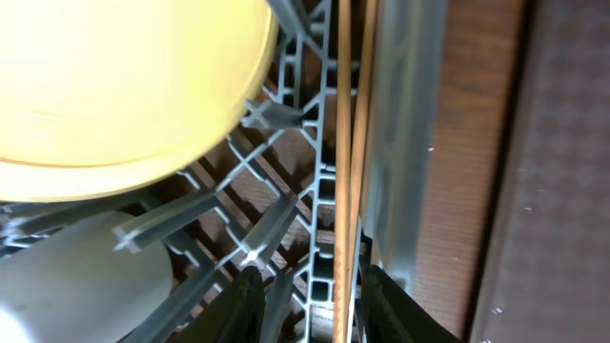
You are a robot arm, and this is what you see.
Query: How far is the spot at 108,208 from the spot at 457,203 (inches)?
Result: Approximately 8.6 in.
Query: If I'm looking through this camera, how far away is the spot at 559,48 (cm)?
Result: Around 17.7 cm.
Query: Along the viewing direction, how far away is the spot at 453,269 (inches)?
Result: Looks like 7.9 in.
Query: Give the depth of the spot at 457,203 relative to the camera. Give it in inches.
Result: Estimated at 7.7 in.
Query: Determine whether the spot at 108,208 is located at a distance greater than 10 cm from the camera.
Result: yes
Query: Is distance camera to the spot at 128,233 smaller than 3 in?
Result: no
